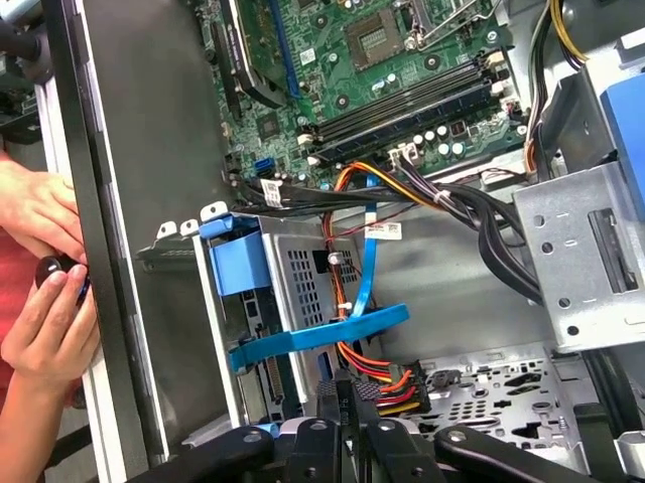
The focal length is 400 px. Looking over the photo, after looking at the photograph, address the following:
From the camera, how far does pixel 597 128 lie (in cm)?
14.6

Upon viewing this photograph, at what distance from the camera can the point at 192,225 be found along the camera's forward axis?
0.703ft

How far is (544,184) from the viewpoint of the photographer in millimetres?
143

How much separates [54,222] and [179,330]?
0.285 metres

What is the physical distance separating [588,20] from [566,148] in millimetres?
136

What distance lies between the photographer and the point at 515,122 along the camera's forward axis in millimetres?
278

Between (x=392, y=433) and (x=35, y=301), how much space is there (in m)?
0.445

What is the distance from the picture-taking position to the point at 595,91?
0.456 ft

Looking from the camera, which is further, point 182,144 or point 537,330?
point 182,144

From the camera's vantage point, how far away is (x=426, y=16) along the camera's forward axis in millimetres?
296

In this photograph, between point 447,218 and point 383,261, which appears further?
point 383,261

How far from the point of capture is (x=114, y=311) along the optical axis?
217 millimetres

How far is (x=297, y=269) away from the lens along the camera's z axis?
0.232m

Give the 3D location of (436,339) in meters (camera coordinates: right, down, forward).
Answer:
(0.093, 0.074, 0.320)

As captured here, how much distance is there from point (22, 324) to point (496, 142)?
1.593ft

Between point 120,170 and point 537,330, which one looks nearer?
point 120,170

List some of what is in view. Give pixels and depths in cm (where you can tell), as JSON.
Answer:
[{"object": "red-and-orange power plug", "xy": [388, 384]}, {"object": "blue strip", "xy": [323, 337], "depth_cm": 15.8}]

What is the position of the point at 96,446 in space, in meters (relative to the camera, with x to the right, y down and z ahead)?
(-0.273, 0.242, 0.479)
